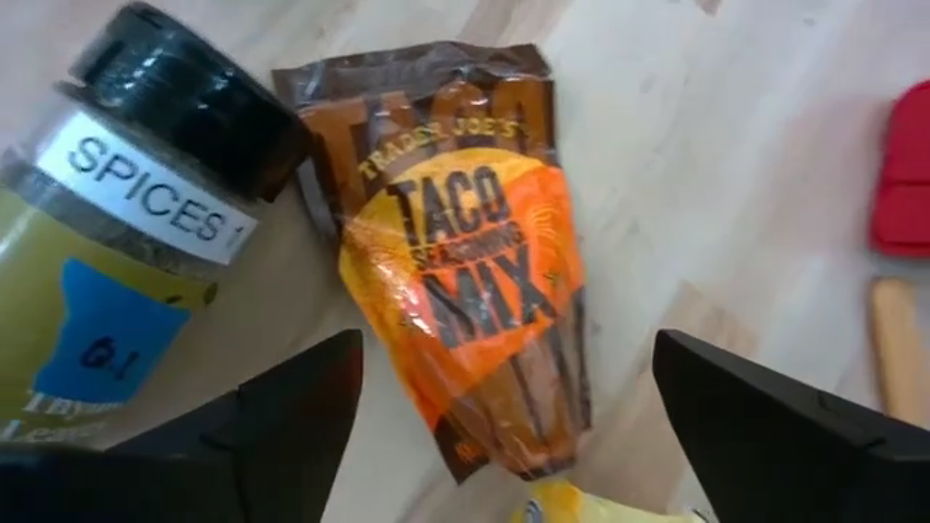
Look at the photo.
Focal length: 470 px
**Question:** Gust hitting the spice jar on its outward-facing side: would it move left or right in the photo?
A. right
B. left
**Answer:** A. right

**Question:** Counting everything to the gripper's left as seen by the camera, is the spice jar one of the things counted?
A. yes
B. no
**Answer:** A. yes

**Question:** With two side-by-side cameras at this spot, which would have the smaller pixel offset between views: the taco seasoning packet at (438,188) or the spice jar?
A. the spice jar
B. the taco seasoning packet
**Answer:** B. the taco seasoning packet

